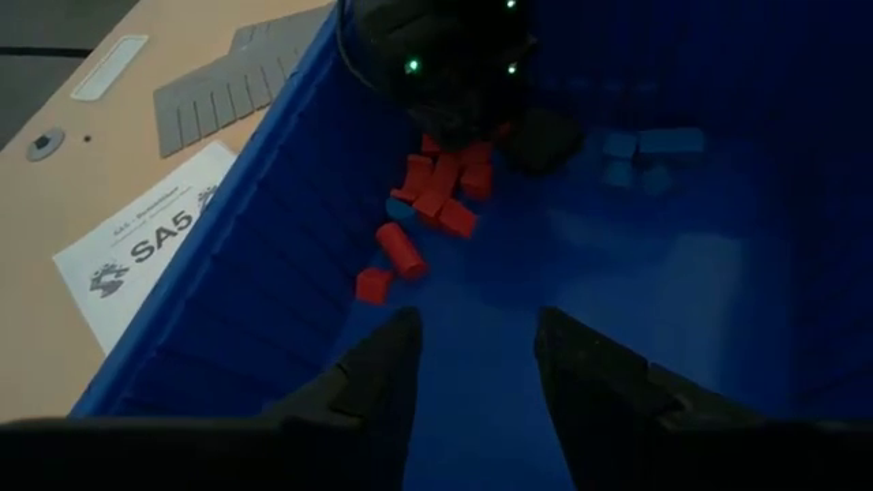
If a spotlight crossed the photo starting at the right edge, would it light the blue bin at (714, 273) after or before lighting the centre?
before
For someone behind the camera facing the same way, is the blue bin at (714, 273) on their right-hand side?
yes
